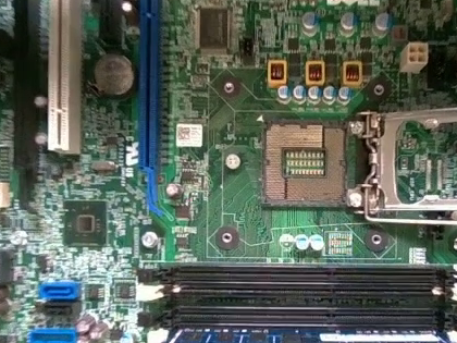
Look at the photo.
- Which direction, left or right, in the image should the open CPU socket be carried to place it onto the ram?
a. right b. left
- a.
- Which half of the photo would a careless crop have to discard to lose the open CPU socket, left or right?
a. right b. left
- a.
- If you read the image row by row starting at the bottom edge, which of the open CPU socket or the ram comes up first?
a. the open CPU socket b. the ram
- b.
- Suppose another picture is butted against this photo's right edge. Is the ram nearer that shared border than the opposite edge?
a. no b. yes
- b.
